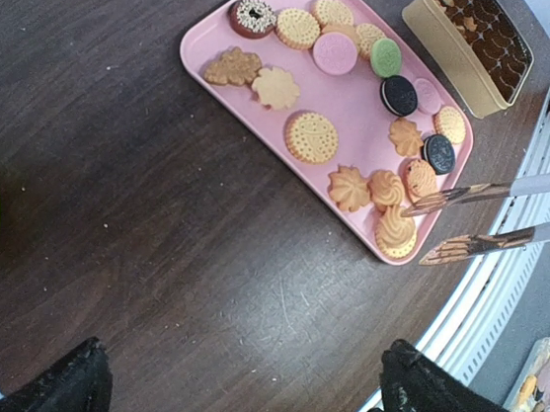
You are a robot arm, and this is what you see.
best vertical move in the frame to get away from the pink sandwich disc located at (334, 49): down
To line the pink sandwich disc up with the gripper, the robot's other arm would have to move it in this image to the left.
